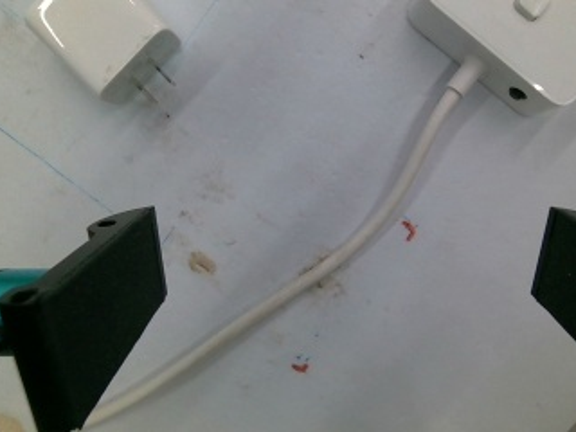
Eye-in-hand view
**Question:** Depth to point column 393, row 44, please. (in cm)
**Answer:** Around 19.6 cm.

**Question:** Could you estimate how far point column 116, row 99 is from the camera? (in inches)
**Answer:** 7.9 in from the camera.

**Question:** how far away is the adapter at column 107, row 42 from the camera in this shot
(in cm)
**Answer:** The adapter at column 107, row 42 sits about 18.1 cm away.

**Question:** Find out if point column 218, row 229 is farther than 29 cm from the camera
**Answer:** No

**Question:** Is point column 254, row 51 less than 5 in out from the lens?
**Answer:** No

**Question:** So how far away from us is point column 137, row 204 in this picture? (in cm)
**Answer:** Maybe 21.5 cm.

